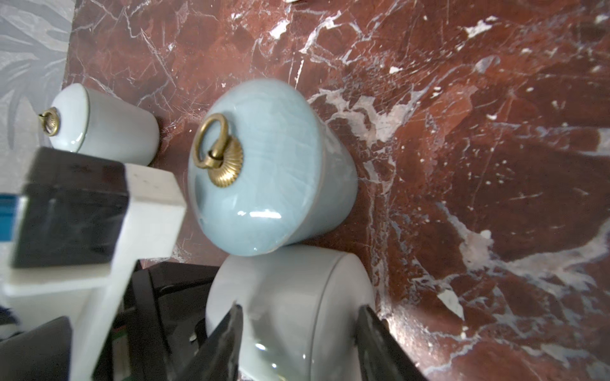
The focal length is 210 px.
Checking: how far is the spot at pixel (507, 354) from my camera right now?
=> ~11.8 cm.
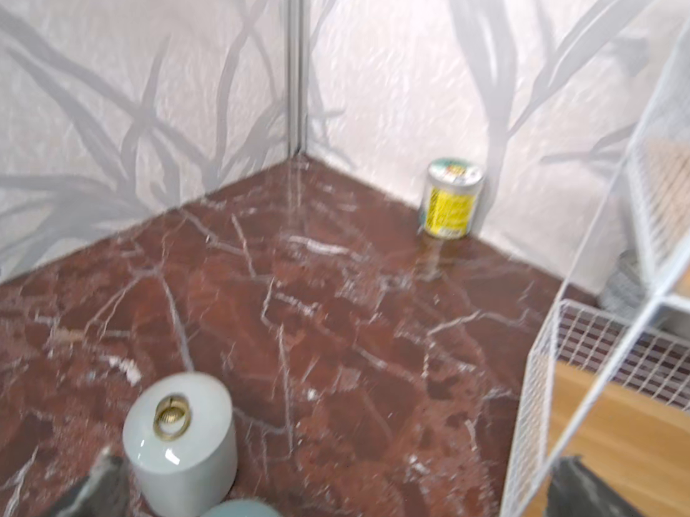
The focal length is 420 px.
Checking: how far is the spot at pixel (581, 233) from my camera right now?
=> ~58.2 cm.
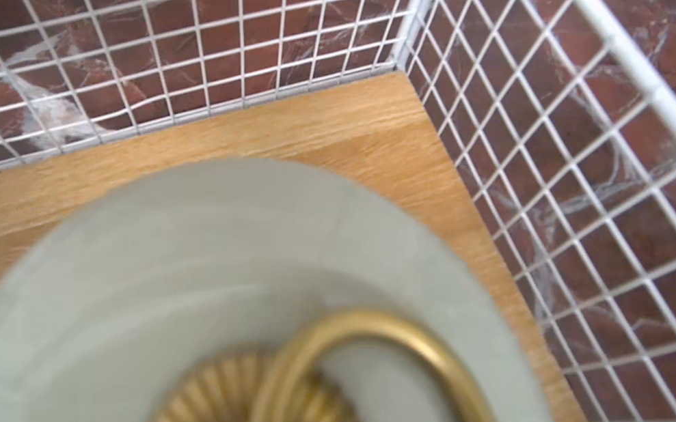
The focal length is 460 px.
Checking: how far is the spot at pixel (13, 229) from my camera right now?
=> ~13.6 cm.
